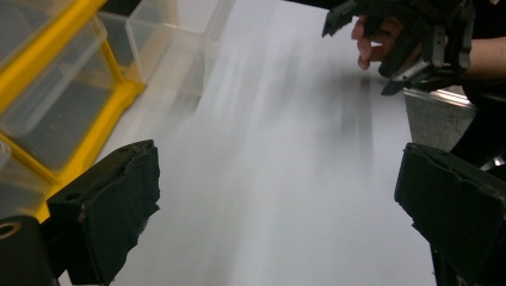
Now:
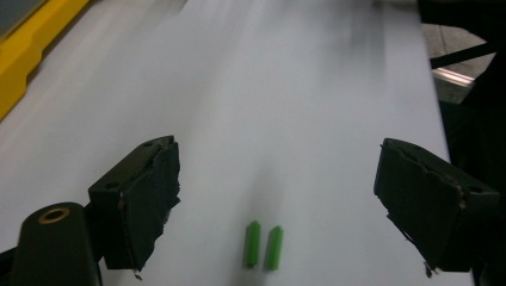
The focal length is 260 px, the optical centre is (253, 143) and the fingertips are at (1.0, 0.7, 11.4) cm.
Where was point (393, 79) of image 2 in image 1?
[379, 161]
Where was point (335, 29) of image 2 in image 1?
[328, 113]
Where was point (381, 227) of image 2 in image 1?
out of view
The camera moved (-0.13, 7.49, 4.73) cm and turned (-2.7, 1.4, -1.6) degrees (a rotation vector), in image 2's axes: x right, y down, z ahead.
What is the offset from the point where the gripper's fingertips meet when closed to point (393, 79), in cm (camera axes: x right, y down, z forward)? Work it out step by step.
Match in image 1: (379, 161)
Lens distortion: small
With the camera's turn undone = (379, 161) rotated by (2.7, -1.4, 1.6) degrees = (371, 152)
Parallax in y = 152 - 79 = 73 px
Pixels from centre = 152 - 143 = 9 px
Depth = (focal length * move down - pixels from centre * move ahead) / parallax = (260 * 7.49 - 9 * 4.73) / 73 = (1947.4 - 42.57) / 73 = 1904.83 / 73 = 26.1 cm
Right of the camera = (x - centre x) * depth / focal length = (393 - 253) * 26.1 / 260 = 14.1 cm
Down from the camera = (y - centre y) * depth / focal length = (79 - 143) * 26.1 / 260 = -6.4 cm
Offset = (right, down, depth) - fingertips = (14.1, -6.4, 26.1) - (1.0, 0.7, 11.4) = (13.1, -7.1, 14.7) cm
Between the fingers? no
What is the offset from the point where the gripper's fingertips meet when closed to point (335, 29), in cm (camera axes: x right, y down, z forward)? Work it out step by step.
Match in image 1: (328, 113)
Lens distortion: small
With the camera's turn undone = (328, 113) rotated by (2.7, -1.4, 1.6) degrees = (323, 103)
Parallax in y = 103 - 29 = 74 px
Pixels from centre = 103 - 143 = -40 px
Depth = (focal length * move down - pixels from centre * move ahead) / parallax = (260 * 7.49 - (-40) * 4.73) / 74 = (1947.4 - (-189.2)) / 74 = 2136.6 / 74 = 28.9 cm
Right of the camera: about 9.3 cm
Down from the camera: about -12.8 cm
Offset = (right, down, depth) - fingertips = (9.3, -12.8, 28.9) - (1.0, 0.7, 11.4) = (8.3, -13.5, 17.5) cm
Between the fingers? no
